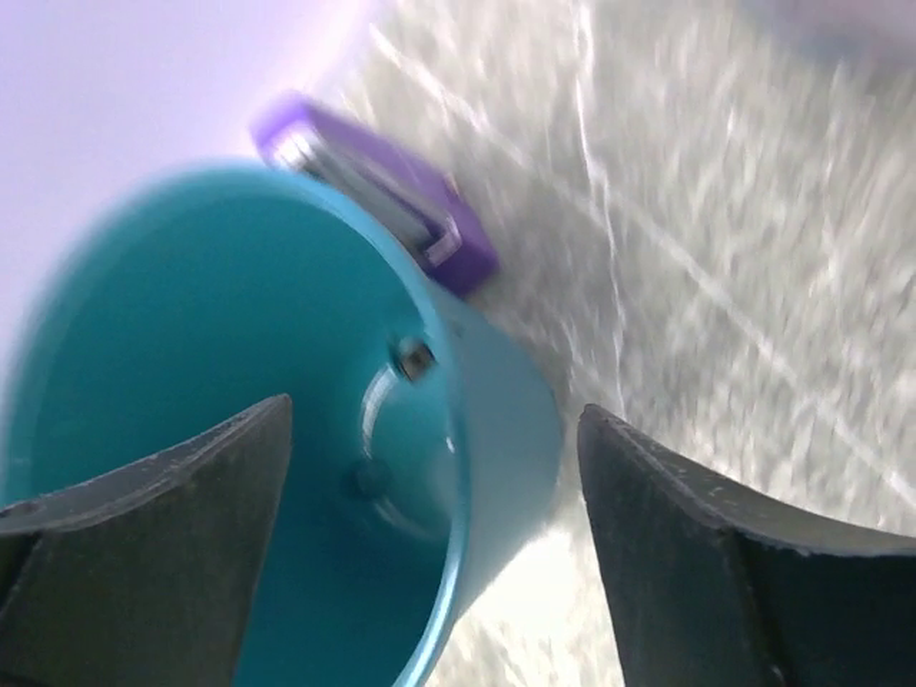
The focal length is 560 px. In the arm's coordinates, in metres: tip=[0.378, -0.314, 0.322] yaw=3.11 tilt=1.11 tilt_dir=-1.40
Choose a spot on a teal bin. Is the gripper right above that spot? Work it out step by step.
Teal bin: at (236, 286)
Where the gripper would land: (600, 440)
Error right in the image ≈ -0.169 m
Error up in the image ≈ 0.081 m
Image right, in the arm's axes = (cos(yaw), sin(yaw)) = (cos(3.11), sin(3.11)) = (-1.000, 0.032)
Image up, in the arm's axes = (-sin(yaw), cos(yaw)) = (-0.032, -1.000)
Move = error right · image right + error up · image up = -0.169 · (-1.000, 0.032) + 0.081 · (-0.032, -1.000) = (0.166, -0.086) m
Goal = tip + move = (0.378, -0.314) + (0.166, -0.086) = (0.544, -0.400) m
Distance to move = √(0.166² + (-0.086)²) = 0.187 m
Lined up (within 0.02 m)? 0.187 ≥ 0.02, so no
